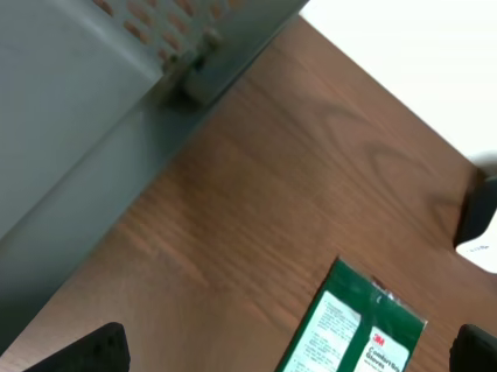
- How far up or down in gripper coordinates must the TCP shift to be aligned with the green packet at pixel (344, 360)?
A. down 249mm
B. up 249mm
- A
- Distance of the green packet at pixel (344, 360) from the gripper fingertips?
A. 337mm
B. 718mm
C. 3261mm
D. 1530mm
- A
